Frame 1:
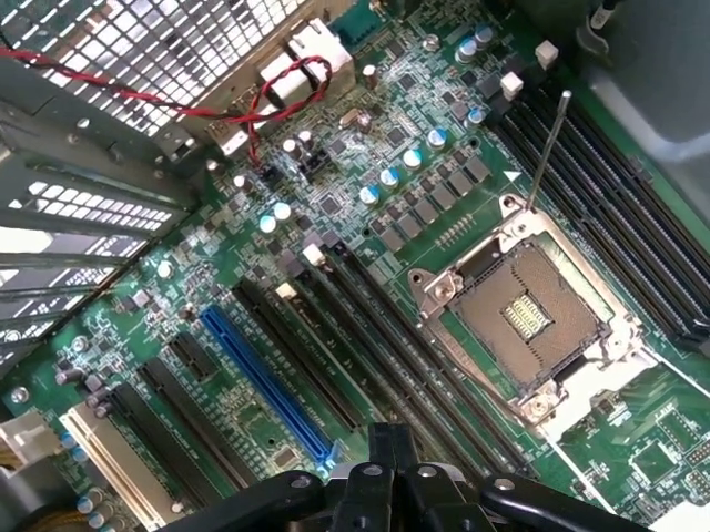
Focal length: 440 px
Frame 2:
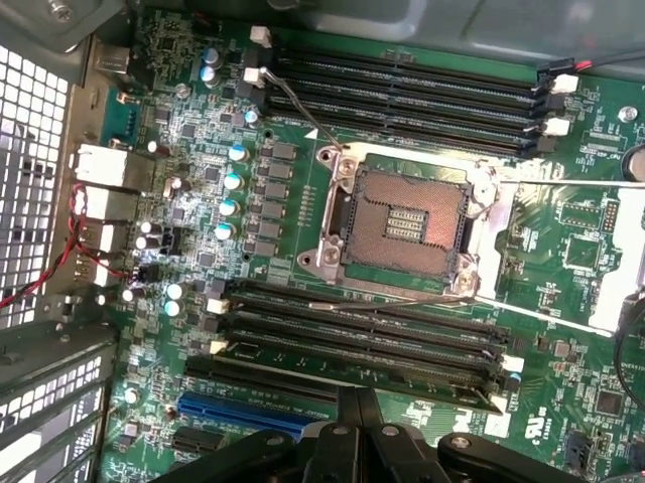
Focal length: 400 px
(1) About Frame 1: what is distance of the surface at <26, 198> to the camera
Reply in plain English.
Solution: Looks like 0.124 m.
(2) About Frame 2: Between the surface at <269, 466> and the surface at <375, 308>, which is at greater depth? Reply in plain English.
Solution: The surface at <375, 308>.
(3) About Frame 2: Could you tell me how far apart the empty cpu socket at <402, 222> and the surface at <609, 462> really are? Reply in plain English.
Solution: Roughly 0.166 m in a straight line.
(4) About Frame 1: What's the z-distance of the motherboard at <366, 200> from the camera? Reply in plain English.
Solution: I'd say 0.204 m.
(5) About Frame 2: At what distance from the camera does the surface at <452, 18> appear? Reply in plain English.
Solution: About 0.178 m.
